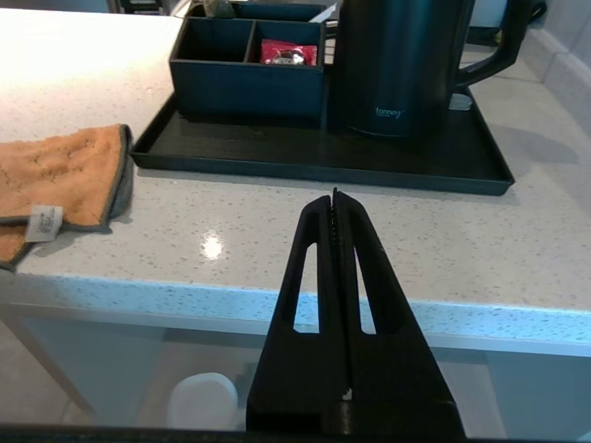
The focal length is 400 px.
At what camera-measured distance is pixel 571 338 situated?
0.968 ft

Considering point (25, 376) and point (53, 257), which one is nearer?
point (53, 257)

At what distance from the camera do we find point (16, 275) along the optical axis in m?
0.285

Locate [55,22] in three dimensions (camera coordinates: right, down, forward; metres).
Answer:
(-0.386, -0.321, 0.642)

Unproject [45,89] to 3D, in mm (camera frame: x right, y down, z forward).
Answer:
(-300, -158, 478)

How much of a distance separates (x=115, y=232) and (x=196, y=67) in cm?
20.3

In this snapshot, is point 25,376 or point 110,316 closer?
point 110,316

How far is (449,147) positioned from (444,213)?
10.1cm

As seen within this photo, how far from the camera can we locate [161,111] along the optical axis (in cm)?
43.0

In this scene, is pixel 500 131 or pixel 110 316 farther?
pixel 500 131

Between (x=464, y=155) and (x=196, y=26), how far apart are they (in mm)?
333

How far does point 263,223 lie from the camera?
0.328 meters

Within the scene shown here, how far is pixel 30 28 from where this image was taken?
0.624 metres

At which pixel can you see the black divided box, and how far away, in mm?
[245,61], 431 mm

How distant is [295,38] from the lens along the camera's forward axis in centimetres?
47.3

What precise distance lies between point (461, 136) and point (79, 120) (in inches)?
16.13

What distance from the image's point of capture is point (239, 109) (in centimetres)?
45.0

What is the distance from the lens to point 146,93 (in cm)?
47.3
